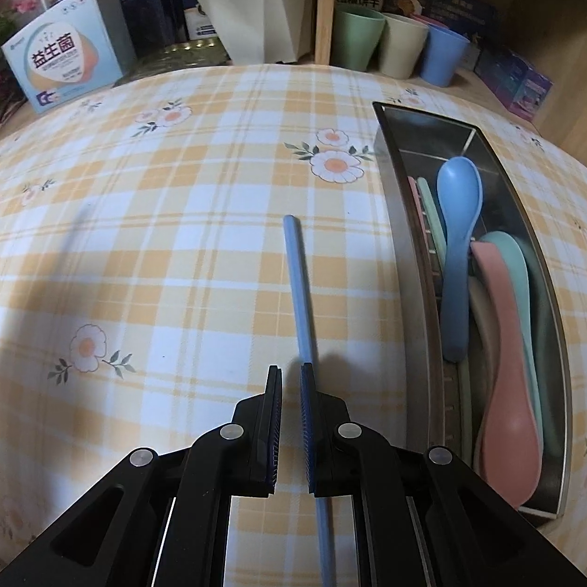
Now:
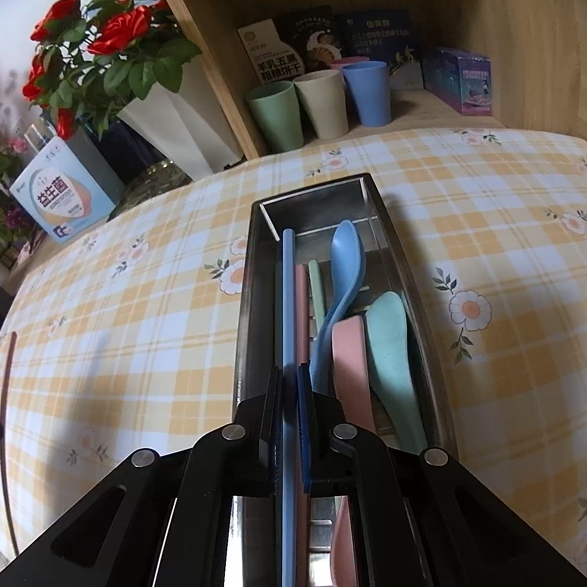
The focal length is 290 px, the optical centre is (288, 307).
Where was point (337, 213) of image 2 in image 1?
[435, 147]
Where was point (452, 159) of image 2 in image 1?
[511, 145]
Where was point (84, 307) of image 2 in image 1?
[85, 167]
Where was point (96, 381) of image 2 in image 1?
[108, 257]
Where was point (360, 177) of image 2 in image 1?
[473, 128]
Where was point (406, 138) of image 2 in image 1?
[472, 109]
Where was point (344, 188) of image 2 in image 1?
[454, 129]
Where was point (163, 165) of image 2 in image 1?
[186, 47]
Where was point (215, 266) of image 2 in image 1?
[301, 148]
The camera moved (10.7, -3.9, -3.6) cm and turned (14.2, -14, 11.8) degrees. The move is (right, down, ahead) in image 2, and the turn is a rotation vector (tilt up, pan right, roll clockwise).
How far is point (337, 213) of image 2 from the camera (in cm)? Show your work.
Same point in image 1: (435, 147)
Lens distortion: too large to triangulate
Depth ≈ 22.6 cm
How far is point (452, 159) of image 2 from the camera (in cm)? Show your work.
Same point in image 1: (511, 145)
Lens distortion: too large to triangulate
Depth ≈ 24.8 cm
